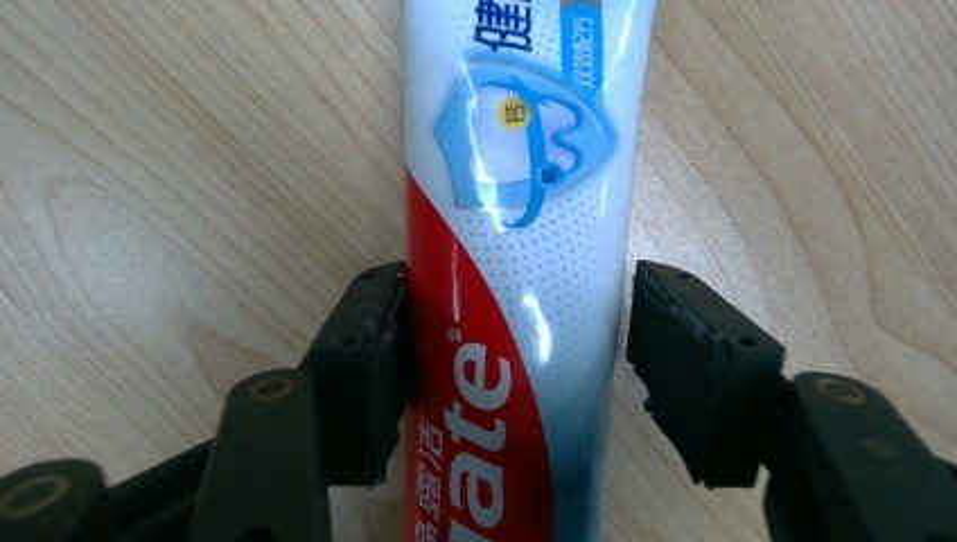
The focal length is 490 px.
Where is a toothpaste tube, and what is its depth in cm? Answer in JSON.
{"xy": [527, 66], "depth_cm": 7.3}
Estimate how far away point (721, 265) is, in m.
0.115
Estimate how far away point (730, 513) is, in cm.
12.0
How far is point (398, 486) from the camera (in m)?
0.117
